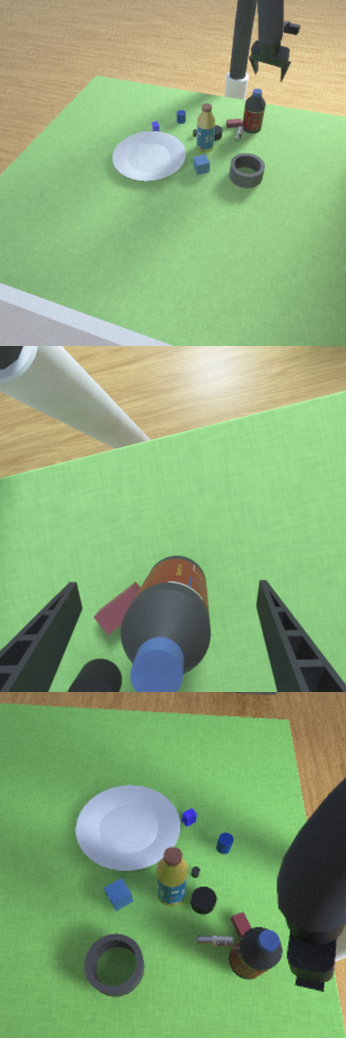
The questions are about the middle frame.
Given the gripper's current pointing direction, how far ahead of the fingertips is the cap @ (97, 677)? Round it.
About 8 cm, forward only.

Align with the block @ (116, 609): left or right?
Going by the photo, left.

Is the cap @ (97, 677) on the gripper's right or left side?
From what I can see, left.

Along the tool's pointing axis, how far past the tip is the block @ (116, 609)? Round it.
About 11 cm, forward only.

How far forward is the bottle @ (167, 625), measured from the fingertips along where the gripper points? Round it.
The bottle @ (167, 625): 3 cm.

